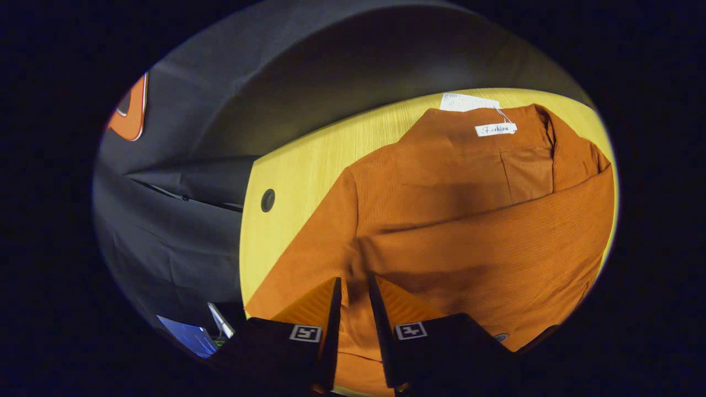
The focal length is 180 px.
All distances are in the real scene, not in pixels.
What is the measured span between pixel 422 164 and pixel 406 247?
0.348ft

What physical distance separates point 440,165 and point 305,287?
10.64 inches

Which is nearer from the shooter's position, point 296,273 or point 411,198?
point 411,198

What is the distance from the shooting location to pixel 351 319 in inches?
6.75

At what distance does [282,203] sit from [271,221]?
5.3cm

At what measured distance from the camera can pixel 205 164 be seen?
350 mm

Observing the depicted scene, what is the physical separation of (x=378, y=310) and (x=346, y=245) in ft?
0.43

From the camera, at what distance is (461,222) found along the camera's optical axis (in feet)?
0.49

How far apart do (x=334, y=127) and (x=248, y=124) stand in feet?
0.52

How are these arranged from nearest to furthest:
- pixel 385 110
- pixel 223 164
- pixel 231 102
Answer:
pixel 231 102 < pixel 385 110 < pixel 223 164

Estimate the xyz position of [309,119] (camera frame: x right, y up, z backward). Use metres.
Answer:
(-0.077, 0.163, -0.267)

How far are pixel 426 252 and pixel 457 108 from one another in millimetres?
214

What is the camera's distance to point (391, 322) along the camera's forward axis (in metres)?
0.08

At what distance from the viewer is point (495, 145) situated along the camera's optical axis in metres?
0.15

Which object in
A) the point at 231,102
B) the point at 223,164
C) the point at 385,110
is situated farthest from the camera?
the point at 223,164

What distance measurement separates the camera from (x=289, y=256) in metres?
0.28

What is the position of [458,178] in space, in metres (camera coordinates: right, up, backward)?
(0.111, 0.029, -0.164)

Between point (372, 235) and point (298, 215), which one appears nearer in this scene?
point (372, 235)

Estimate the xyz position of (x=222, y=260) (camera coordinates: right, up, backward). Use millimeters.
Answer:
(-601, -297, -599)

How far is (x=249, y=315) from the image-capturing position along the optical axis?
1.073ft

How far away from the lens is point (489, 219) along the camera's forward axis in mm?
135

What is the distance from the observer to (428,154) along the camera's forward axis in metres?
0.18

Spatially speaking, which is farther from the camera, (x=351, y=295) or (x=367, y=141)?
(x=367, y=141)
